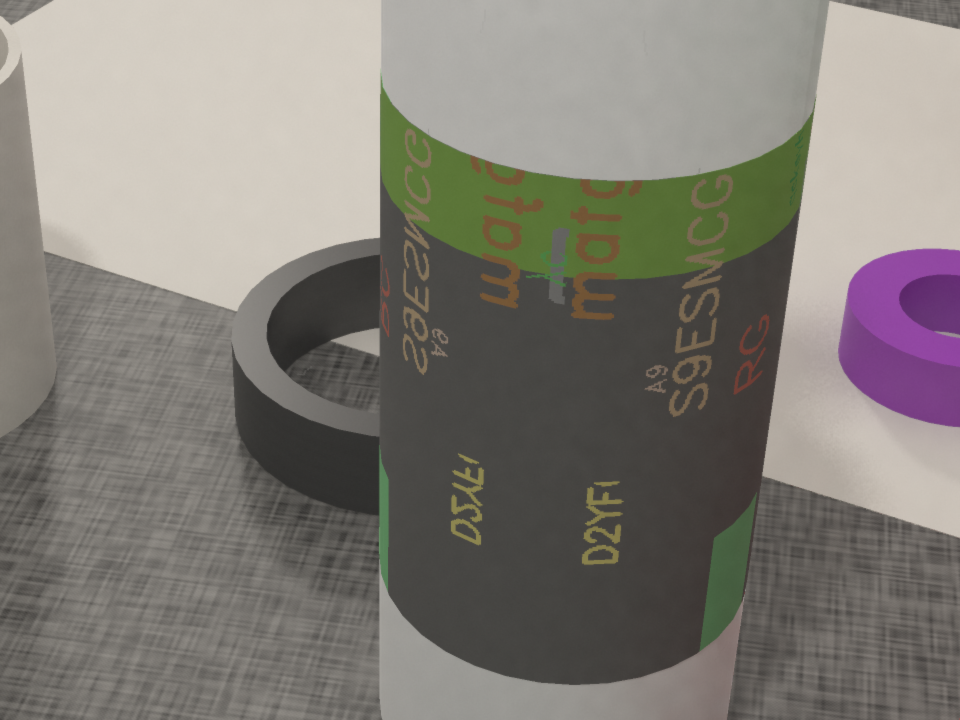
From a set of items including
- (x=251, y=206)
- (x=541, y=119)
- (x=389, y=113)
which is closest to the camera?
(x=541, y=119)

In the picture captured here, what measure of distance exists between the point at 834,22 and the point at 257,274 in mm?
270

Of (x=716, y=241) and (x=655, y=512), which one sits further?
(x=655, y=512)

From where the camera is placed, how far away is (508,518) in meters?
0.352

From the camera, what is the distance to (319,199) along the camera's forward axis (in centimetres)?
60.1

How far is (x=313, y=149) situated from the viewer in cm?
62.8

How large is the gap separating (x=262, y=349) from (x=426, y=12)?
0.636 ft

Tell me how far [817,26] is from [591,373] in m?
0.069

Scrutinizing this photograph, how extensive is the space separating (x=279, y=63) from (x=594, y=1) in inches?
15.68

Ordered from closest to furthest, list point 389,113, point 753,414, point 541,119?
point 541,119
point 389,113
point 753,414

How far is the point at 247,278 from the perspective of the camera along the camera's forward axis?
56.3cm

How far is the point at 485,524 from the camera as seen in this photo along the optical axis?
0.355m

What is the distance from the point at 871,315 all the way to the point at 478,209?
0.746 feet

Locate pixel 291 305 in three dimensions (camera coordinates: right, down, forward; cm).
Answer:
(-5.0, -1.4, 51.7)

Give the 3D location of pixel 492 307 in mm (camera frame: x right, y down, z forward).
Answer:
(2, -9, 329)

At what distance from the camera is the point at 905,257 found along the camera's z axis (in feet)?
1.794

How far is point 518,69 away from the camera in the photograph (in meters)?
0.303

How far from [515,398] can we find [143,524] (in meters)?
0.163

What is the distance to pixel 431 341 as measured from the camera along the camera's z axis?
1.123 feet

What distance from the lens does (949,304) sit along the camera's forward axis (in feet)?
1.789

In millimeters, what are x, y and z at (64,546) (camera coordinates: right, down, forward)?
(-99, 44, 463)

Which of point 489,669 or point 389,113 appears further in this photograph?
point 489,669

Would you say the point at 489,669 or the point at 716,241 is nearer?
the point at 716,241
